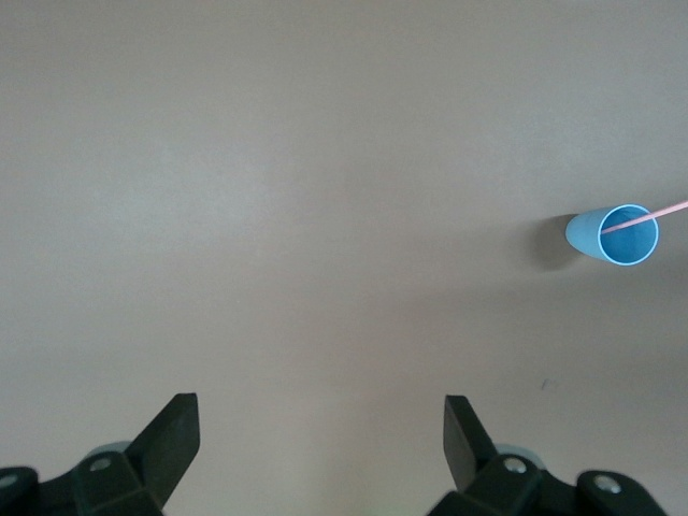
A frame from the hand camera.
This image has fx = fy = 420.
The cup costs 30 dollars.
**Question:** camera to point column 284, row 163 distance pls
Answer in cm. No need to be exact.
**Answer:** 61

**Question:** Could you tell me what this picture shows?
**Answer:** A blue cup with a thin pink stick in it sits on a plain pale grey surface, with two black gripper fingers at the bottom edge.

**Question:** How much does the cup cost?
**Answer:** The cup costs 30 dollars.

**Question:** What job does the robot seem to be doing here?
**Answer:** Possibly handling a cup and stick

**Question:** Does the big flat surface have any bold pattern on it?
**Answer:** No, it looks mostly plain, with just a small faint mark.

